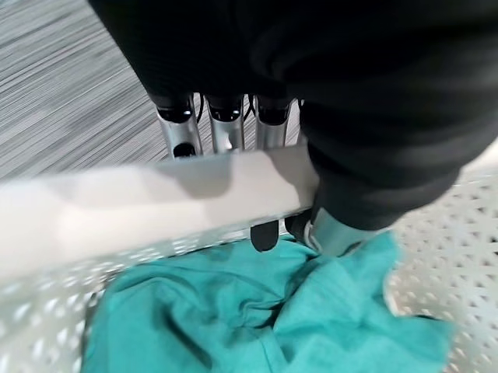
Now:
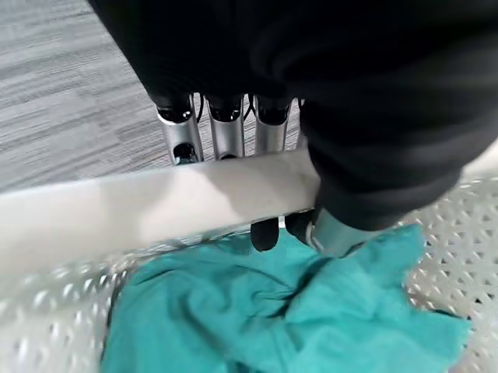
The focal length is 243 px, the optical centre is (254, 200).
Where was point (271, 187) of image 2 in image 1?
moved
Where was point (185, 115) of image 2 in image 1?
on the gripper
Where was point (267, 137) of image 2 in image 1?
on the gripper
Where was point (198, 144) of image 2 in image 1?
on the gripper
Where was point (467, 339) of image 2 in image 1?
out of view
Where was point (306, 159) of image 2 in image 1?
on the gripper
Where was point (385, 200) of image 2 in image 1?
on the gripper
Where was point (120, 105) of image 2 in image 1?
hidden
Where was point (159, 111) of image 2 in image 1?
on the gripper
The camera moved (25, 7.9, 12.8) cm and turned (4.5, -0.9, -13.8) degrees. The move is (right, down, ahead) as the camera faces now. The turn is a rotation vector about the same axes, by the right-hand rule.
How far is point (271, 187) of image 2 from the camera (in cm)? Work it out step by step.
Match in image 1: it moved, so can't triangulate
Depth by eye ≈ 8.8 cm
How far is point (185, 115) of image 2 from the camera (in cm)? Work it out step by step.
Match in image 1: it moves with the camera, so can't triangulate
Depth by eye ≈ 10.5 cm
